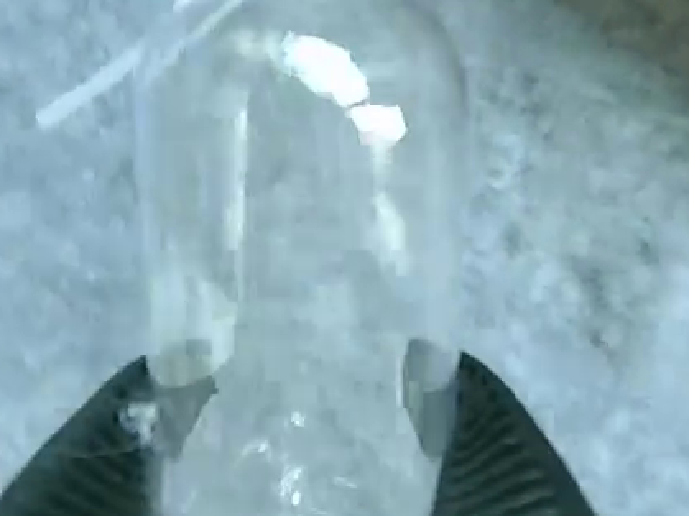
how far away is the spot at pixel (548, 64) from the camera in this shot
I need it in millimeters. 147 millimeters
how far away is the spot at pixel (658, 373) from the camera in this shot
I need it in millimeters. 166 millimeters
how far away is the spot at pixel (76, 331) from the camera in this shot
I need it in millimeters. 172 millimeters
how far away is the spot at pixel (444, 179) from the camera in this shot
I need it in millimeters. 153 millimeters
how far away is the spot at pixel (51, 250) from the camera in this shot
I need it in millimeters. 166 millimeters
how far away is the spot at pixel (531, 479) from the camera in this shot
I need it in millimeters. 92 millimeters
